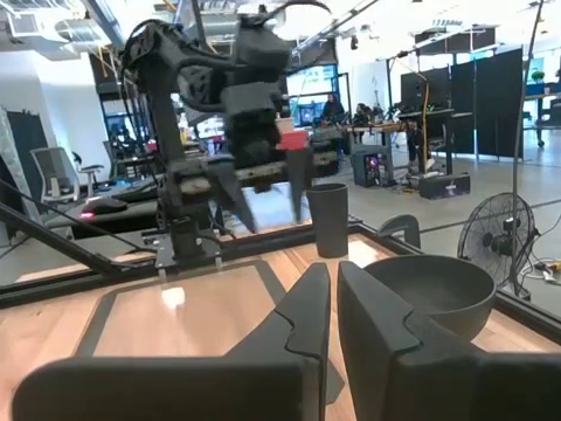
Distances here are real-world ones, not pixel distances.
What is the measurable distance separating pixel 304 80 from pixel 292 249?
5.201 meters

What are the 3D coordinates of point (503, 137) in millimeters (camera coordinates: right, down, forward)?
(2745, -899, 4521)

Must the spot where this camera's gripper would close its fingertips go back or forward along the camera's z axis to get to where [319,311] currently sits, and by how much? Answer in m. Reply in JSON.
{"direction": "back", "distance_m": 0.036}

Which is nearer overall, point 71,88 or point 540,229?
point 540,229

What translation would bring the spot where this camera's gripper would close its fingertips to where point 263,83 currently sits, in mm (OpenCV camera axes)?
(-32, -145, 269)

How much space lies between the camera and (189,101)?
0.495 metres

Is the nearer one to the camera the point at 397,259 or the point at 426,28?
the point at 397,259

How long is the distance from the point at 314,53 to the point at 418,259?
5689 mm

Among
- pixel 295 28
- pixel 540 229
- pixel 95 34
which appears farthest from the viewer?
pixel 295 28

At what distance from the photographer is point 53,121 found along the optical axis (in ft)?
16.959

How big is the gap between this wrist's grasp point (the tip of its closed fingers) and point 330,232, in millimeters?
597

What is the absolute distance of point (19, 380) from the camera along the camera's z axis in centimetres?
45.9

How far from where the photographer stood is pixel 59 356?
0.499 meters

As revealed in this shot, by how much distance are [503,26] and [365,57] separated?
1844 millimetres

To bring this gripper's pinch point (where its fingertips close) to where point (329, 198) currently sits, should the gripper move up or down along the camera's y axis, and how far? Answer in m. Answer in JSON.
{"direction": "up", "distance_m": 0.041}

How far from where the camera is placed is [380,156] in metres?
5.115

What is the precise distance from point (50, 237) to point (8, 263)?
146.48 inches

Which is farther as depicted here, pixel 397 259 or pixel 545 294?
pixel 545 294

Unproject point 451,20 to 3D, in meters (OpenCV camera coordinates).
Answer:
(2.342, -2.593, 5.047)

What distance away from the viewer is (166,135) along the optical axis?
0.687 metres

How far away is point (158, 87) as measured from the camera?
670mm

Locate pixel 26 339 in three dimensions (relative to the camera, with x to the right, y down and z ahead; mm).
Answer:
(-363, 185, 554)

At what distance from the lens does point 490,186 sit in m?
4.175

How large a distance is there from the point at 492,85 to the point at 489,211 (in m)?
3.331

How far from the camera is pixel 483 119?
4.543 m

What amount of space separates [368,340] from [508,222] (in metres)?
2.175

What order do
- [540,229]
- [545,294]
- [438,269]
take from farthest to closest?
[540,229]
[545,294]
[438,269]
